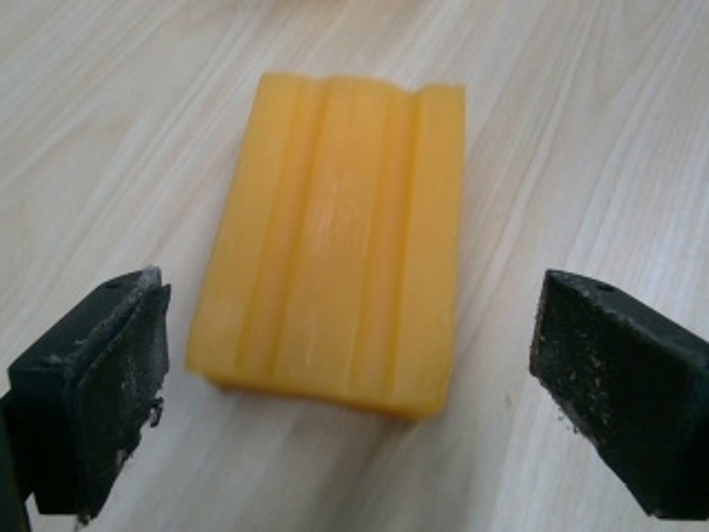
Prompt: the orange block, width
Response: 2.7 inches.

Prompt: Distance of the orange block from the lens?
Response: 5.5 inches.

